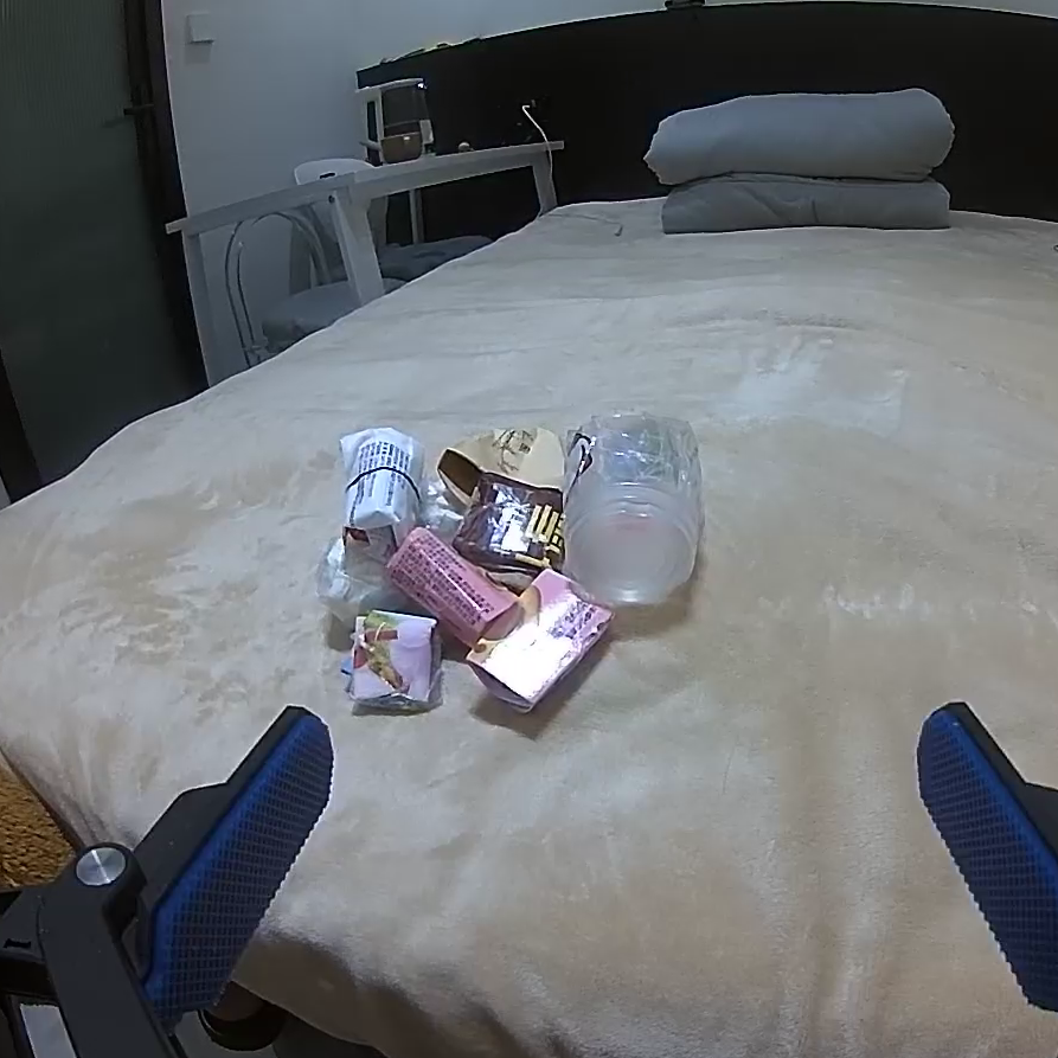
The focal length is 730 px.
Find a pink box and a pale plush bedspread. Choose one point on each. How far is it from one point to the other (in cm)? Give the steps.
Pink box: pixel (558, 630), depth ~ 32.2 cm
Pale plush bedspread: pixel (1006, 475), depth ~ 44.2 cm
Offset across the image ~ 29.9 cm
Depth offset = 44.2 - 32.2 = 12.0 cm
Straight-line distance = sqrt(offset across the image**2 + depth offset**2) = sqrt(29.9**2 + 12.0**2) = 32.2 cm
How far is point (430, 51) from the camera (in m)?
1.894
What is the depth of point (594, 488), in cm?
32.8
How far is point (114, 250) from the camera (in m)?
1.320
